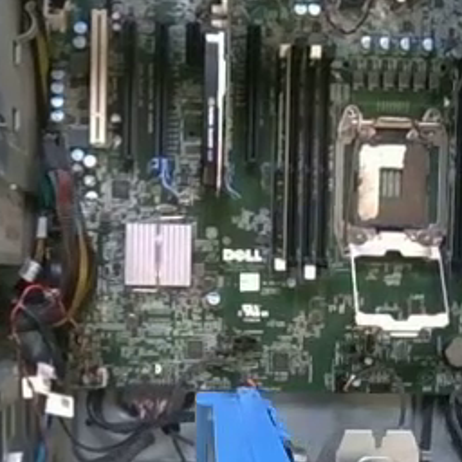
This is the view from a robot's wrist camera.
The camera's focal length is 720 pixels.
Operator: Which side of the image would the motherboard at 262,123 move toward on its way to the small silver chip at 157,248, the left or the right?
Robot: left
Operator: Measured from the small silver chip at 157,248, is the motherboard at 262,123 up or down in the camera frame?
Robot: up
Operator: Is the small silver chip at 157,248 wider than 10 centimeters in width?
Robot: No.
